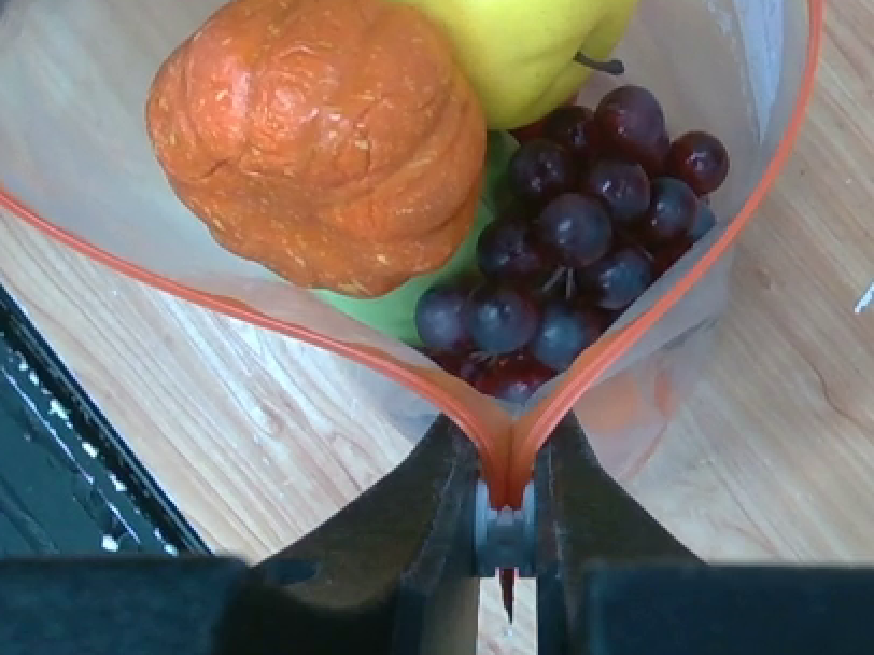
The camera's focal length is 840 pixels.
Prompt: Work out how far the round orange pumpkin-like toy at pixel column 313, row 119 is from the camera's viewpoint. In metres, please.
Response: 0.173 m

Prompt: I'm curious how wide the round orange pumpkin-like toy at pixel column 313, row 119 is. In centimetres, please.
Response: 7.4 cm

